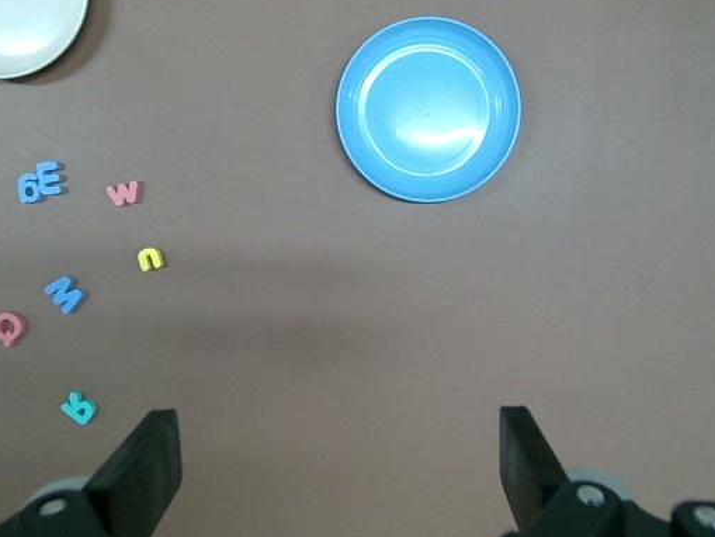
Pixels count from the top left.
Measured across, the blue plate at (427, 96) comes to 19.9 centimetres.
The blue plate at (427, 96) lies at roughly 60.1 centimetres from the camera.
